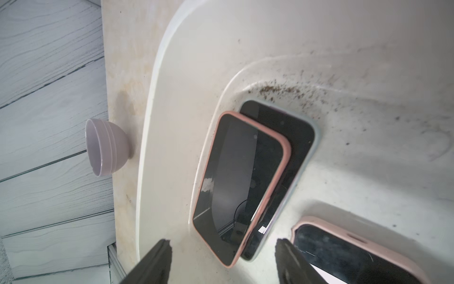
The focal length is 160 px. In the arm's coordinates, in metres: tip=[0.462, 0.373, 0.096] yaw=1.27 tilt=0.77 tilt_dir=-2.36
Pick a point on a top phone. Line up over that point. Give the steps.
Top phone: at (249, 151)
Going straight down, the gripper lands at: (269, 203)
Offset right in the picture ≈ -0.018 m
Offset up in the picture ≈ 0.041 m
Picture right, in the arm's axes = (cos(yaw), sin(yaw)) = (cos(1.27), sin(1.27)) = (0.296, 0.955)
Picture up, in the arm's axes = (-sin(yaw), cos(yaw)) = (-0.955, 0.296)
Move = offset right × picture right + offset up × picture up = -0.018 × (0.296, 0.955) + 0.041 × (-0.955, 0.296) = (-0.044, -0.005) m
New position = tip + move = (0.462, 0.373) + (-0.044, -0.005) = (0.418, 0.368) m
Distance to move = √((-0.044)² + (-0.005)²) = 0.044 m
Lined up before the move (within 0.02 m)? 0.044 ≥ 0.02, so no
